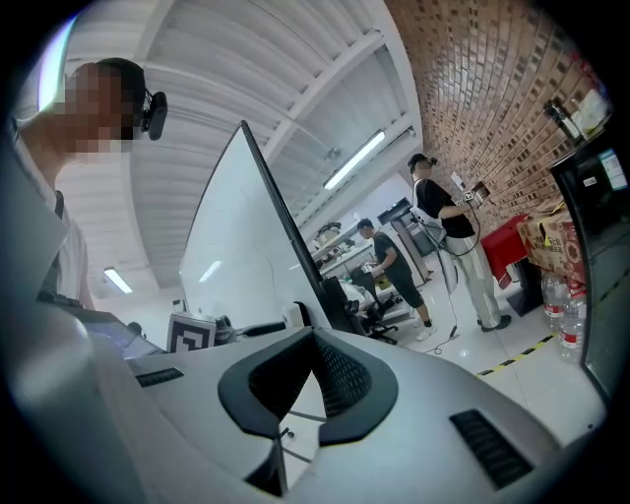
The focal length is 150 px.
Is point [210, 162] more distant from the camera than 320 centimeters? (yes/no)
No.
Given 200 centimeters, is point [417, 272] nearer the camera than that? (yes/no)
No.
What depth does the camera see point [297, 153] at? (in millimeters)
About 1983 millimeters from the camera.
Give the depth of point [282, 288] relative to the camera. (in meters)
I'd say 0.291 meters.
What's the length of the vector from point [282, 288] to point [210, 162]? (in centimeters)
I get 203.3 centimeters.
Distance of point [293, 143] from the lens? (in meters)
1.792 meters or so.
